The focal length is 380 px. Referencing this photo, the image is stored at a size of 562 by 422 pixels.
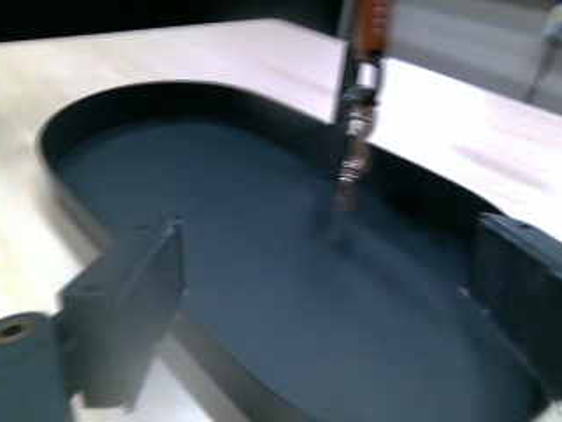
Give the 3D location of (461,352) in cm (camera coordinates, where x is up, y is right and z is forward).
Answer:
(-5.8, 7.5, 15.5)

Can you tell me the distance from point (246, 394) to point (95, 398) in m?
0.066

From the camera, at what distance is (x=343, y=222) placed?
0.715ft

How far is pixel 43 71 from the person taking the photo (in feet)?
1.201

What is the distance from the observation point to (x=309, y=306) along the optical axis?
169mm

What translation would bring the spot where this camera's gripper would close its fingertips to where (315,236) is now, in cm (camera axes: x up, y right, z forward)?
(-0.7, 0.6, 9.4)

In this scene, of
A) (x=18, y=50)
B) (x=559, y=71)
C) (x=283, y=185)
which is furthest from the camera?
(x=559, y=71)

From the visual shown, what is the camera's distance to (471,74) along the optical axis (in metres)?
1.324

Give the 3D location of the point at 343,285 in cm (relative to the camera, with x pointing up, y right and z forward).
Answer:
(-3.5, 3.0, 17.9)

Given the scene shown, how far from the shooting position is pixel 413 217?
22.5 centimetres

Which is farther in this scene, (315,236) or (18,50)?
(18,50)

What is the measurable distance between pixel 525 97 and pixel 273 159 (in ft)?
4.292

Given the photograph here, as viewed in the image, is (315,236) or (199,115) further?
(199,115)

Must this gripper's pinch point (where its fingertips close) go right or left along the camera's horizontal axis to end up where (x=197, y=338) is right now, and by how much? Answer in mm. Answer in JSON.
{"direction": "left", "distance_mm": 41}

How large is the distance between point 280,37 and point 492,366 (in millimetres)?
510

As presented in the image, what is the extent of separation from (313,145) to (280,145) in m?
0.030

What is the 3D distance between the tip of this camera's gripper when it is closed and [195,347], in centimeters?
6.5

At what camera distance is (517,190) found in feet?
0.883

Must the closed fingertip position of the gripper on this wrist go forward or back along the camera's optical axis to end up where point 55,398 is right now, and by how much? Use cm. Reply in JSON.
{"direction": "back", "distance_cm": 6.5}

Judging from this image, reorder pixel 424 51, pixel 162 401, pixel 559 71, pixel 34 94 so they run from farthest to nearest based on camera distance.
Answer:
pixel 424 51
pixel 559 71
pixel 34 94
pixel 162 401

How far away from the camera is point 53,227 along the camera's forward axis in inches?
7.85

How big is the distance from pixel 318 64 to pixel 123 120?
10.57 inches

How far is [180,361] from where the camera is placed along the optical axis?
14.6 cm

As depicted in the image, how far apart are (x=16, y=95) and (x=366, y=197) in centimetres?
29.4

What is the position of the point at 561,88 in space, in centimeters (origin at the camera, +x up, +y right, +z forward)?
(38.2, 87.7, 115.3)

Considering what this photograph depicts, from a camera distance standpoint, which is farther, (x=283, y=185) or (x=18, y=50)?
(x=18, y=50)

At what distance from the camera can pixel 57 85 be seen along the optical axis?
13.46 inches
